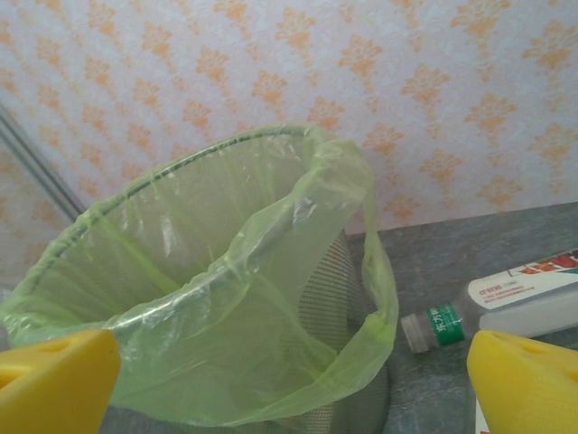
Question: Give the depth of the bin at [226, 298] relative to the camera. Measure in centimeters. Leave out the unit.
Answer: 17.9

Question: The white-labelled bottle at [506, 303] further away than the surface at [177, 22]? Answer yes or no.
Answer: no

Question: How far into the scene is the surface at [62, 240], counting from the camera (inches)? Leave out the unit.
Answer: 12.8

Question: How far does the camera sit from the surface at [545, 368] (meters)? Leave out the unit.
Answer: 0.069

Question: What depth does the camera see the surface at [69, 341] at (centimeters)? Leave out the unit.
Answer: 8.2

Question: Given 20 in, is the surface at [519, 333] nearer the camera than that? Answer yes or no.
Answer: yes

